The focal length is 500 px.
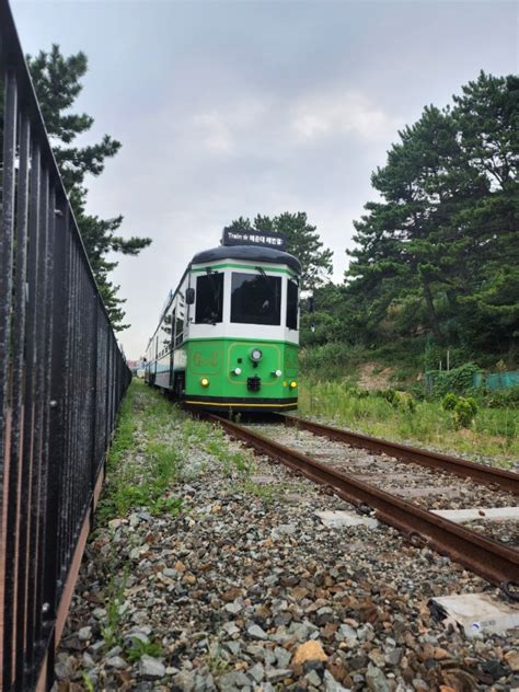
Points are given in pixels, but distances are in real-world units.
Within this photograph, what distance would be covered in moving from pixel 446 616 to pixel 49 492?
173 cm

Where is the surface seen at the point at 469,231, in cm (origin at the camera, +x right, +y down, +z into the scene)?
(915, -499, 2186)

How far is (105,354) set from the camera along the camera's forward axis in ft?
17.1

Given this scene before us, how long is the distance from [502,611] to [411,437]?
6098mm

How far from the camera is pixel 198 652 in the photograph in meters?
1.93

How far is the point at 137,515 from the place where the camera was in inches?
137

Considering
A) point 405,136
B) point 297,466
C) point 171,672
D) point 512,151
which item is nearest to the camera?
point 171,672

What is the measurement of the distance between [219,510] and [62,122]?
18.2 metres

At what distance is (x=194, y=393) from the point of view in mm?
9023

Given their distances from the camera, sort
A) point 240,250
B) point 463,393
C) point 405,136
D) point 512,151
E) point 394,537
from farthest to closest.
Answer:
point 405,136, point 512,151, point 463,393, point 240,250, point 394,537

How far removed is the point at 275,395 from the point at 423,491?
4.88 metres

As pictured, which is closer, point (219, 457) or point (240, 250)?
point (219, 457)

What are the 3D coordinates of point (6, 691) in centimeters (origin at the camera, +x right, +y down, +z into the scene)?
(-64, 87, 127)

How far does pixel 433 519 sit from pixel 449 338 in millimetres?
20828

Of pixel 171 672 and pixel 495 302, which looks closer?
pixel 171 672

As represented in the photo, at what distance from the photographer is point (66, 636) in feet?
6.71

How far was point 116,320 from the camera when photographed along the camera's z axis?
43031 millimetres

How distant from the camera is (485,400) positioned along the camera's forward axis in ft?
46.8

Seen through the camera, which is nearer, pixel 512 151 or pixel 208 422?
pixel 208 422

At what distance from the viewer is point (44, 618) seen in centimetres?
169

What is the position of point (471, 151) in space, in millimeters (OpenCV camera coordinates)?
(9291, -8523, 21969)

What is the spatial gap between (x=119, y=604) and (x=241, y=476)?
2586 mm

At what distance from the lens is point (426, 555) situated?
2904 millimetres
